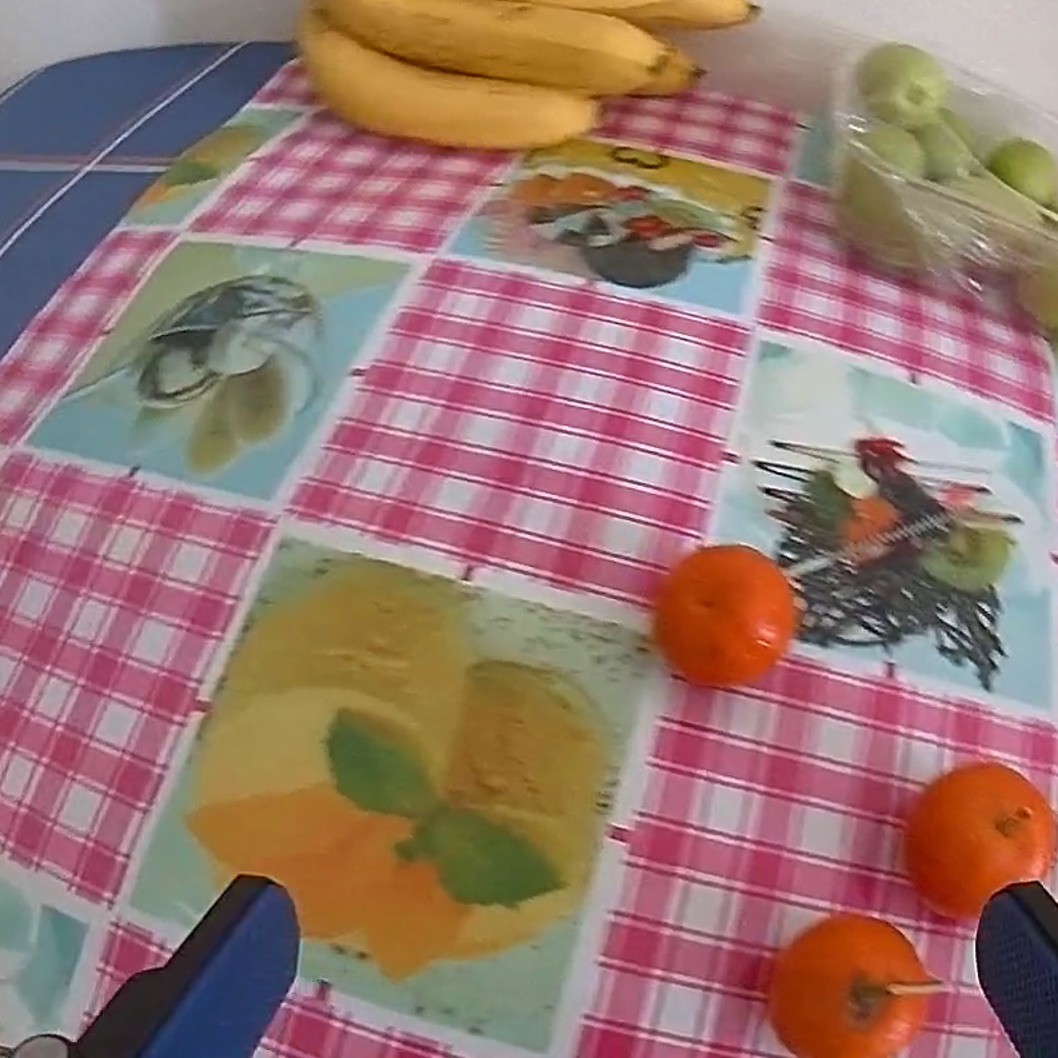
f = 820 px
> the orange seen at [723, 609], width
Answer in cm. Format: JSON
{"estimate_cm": 4}
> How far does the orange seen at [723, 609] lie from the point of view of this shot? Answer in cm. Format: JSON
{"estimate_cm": 20}
